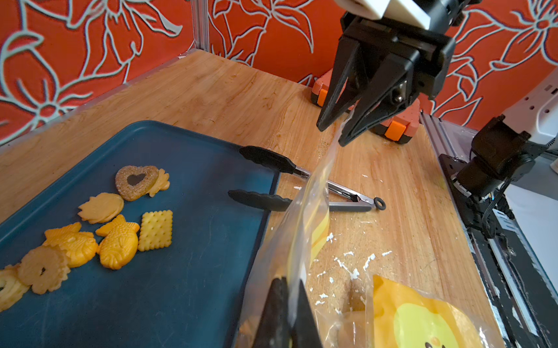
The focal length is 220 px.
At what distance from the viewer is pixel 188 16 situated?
652 millimetres

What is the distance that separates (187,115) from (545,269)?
69.3cm

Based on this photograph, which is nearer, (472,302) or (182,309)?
(182,309)

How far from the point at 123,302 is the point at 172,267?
0.048m

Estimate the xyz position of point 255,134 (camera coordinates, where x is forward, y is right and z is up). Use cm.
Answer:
(45.0, -4.6, 7.6)

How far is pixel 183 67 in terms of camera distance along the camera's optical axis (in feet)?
1.916

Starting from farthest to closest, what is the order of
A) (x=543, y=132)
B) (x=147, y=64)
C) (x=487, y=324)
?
(x=147, y=64) > (x=543, y=132) > (x=487, y=324)

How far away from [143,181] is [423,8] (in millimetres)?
344

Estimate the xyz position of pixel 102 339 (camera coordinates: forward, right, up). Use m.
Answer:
(0.210, -0.156, -0.138)

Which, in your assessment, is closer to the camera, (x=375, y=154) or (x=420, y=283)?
(x=420, y=283)

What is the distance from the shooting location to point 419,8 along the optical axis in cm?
15.6

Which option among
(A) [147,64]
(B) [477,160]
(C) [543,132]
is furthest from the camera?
(A) [147,64]

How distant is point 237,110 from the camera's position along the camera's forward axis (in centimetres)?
49.8

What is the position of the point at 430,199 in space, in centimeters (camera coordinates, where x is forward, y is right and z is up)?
(41.4, 29.4, -4.5)

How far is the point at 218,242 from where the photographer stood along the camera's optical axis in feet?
0.933

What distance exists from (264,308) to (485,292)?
0.394 m

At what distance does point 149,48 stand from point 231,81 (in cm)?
20.9

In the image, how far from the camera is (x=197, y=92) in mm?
518

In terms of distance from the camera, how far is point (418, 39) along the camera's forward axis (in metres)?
0.180

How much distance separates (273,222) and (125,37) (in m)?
0.503

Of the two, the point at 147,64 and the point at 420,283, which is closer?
the point at 420,283

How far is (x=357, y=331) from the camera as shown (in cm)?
24.3

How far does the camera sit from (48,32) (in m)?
0.361
